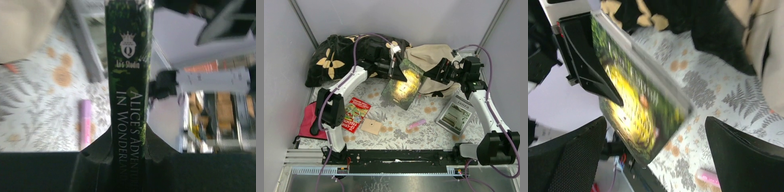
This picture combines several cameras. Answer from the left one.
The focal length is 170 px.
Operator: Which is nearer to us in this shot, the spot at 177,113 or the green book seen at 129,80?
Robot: green book seen at 129,80
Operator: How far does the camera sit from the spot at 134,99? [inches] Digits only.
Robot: 2.6
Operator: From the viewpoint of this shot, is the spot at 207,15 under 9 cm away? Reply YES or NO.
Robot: NO
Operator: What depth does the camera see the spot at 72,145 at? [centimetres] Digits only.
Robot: 38.1
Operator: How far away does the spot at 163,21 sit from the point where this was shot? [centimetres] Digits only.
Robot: 72.7
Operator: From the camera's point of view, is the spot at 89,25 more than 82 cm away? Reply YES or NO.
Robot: NO
